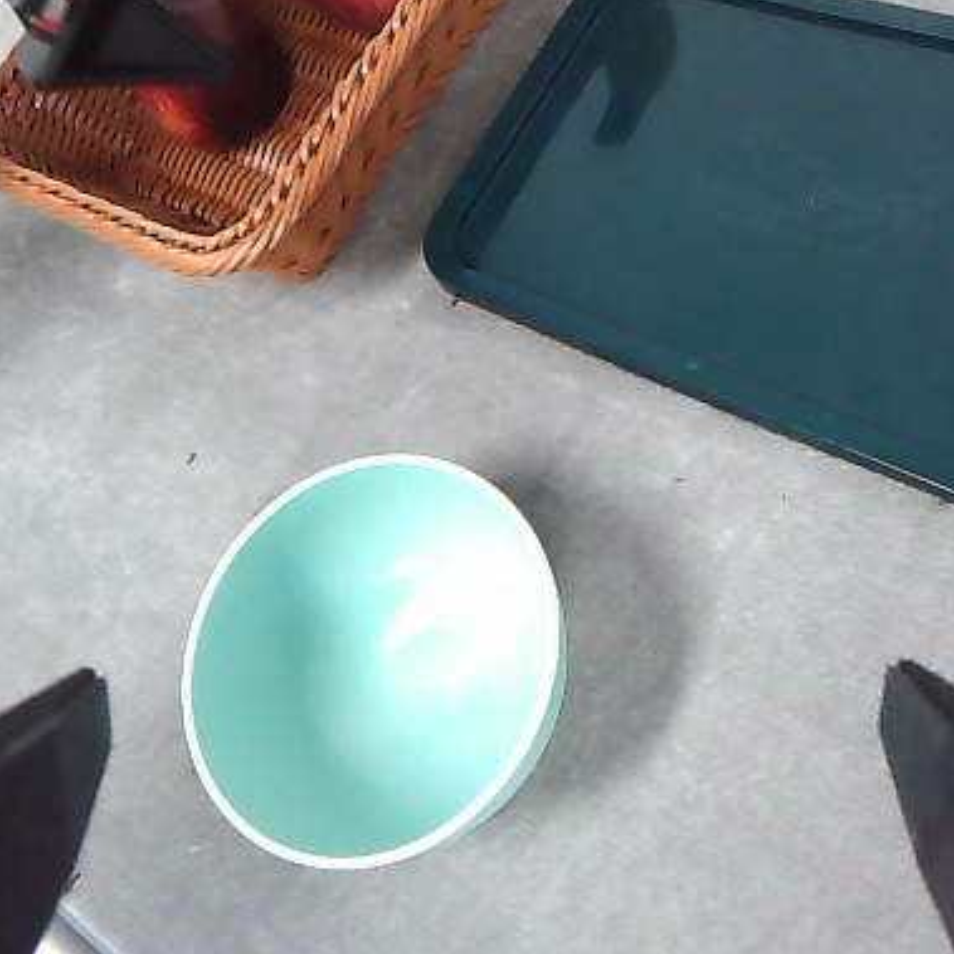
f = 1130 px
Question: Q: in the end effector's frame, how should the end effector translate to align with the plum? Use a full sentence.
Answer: In the plane normal to the approach direction, the tool must move to align with the plum by 0.105 m left and 0.030 m up.

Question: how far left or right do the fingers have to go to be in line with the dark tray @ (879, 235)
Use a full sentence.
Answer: The left/right displacement of the dark tray relative to the tool tip is 0.127 m right.

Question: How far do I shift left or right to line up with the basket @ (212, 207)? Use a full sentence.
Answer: The lateral shift required before the jaws line up with the basket is 0.123 m left.

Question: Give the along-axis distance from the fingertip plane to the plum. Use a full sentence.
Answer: The axial distance from the jaws to the plum is 0.396 m.

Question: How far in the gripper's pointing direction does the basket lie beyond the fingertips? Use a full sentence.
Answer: Projected onto the approach axis, the distance from the fingertips to the basket comes to 0.392 m.

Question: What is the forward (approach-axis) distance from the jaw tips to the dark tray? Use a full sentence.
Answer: Along the gripper's pointing direction, the dark tray lies ahead of the fingertips by 0.272 m.

